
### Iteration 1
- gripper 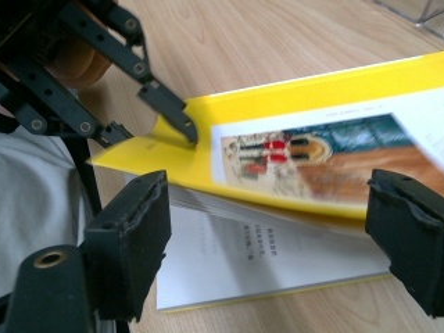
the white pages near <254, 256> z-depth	7 inches

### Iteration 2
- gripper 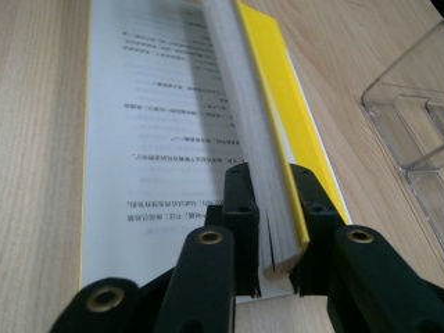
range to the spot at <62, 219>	5 inches
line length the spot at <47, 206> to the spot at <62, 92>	3 inches
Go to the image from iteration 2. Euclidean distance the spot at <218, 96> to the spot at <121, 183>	4 inches
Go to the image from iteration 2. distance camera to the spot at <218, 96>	8 inches
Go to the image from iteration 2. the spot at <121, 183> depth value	6 inches
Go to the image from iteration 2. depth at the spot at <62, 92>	7 inches
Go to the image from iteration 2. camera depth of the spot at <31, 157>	6 inches
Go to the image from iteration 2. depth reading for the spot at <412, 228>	8 inches
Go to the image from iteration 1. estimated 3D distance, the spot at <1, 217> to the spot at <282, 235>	7 inches
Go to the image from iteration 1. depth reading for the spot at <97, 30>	6 inches
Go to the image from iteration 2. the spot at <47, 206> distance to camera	5 inches
